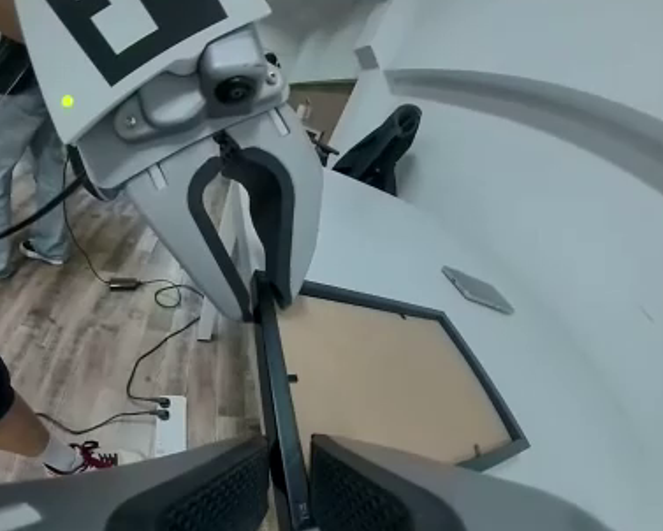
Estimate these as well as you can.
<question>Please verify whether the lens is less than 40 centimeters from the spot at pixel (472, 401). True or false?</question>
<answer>true</answer>
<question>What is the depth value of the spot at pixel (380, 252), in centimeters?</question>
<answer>37.5 centimeters</answer>
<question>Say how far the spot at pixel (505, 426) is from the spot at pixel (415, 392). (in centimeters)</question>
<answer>9.6 centimeters</answer>
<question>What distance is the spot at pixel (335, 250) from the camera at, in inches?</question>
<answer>12.3 inches</answer>
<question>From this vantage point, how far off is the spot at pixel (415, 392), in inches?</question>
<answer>6.1 inches</answer>
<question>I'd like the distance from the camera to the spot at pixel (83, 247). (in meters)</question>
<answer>1.015 meters</answer>
